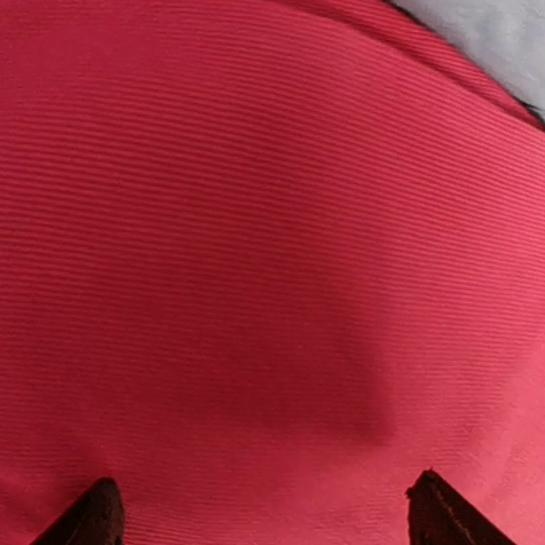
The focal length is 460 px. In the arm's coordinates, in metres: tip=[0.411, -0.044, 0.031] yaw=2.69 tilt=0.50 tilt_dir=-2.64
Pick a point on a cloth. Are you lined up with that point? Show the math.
Cloth: at (219, 243)
Where the gripper would land: (254, 480)
Offset right in the image ≈ -0.006 m
Offset up in the image ≈ 0.057 m
Image right, in the arm's axes = (cos(yaw), sin(yaw)) = (cos(2.69), sin(2.69)) = (-0.900, 0.436)
Image up, in the arm's axes = (-sin(yaw), cos(yaw)) = (-0.436, -0.900)
Move = offset right × image right + offset up × image up = -0.006 × (-0.900, 0.436) + 0.057 × (-0.436, -0.900) = (-0.019, -0.054) m
Goal = tip + move = (0.411, -0.044) + (-0.019, -0.054) = (0.392, -0.098) m
Length of the move = √((-0.019)² + (-0.054)²) = 0.057 m
Lined up (within 0.02 m)? 0.057 ≥ 0.02, so no
